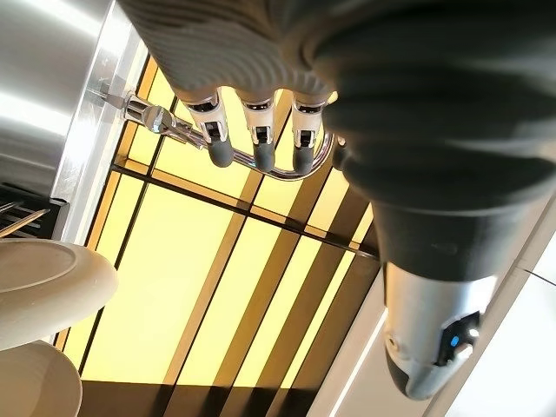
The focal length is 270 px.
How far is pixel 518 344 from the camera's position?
141.3 cm

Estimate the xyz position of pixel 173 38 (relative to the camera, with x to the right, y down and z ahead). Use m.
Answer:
(-0.029, -0.049, 0.072)

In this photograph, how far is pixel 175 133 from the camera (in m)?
0.495

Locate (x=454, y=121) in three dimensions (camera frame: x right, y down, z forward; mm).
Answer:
(31, -19, 49)

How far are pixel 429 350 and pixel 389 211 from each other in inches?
1.58

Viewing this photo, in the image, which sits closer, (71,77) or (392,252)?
(392,252)

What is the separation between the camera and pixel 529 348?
1420 mm

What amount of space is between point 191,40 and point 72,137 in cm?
47.0

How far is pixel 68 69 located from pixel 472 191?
518mm

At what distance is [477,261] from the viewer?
6.0 centimetres

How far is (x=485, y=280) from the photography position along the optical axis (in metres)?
0.063

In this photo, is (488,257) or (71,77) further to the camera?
(71,77)

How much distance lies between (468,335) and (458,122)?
0.175 ft

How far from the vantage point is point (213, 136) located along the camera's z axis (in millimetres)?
158

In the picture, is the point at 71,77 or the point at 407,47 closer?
the point at 407,47

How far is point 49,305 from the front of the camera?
9.20 inches

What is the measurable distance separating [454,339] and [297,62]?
79 millimetres

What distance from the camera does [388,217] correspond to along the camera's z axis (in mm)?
66

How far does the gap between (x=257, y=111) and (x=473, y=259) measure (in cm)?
13.0

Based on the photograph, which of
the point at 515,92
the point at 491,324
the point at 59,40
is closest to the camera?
the point at 515,92

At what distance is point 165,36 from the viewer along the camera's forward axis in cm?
7.2

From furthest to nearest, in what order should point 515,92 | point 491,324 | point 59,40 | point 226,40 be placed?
point 491,324
point 59,40
point 226,40
point 515,92

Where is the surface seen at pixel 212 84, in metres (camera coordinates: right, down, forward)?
(-0.024, -0.047, 0.092)
